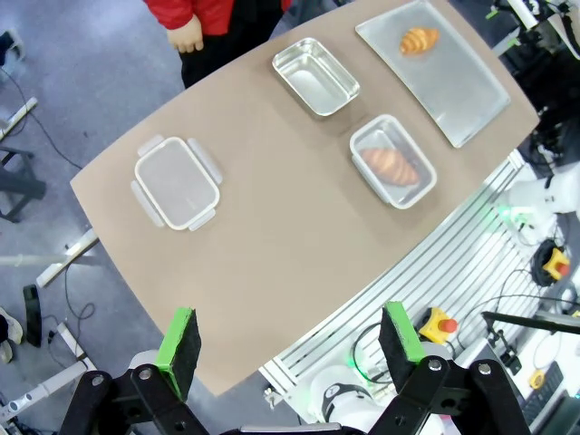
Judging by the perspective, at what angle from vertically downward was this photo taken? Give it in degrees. ~8°
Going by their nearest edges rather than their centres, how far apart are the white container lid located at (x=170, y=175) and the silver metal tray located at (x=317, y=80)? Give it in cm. ~24.3 cm
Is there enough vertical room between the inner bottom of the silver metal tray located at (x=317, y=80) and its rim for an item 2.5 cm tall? yes
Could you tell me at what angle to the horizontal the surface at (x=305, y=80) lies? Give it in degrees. ~3°
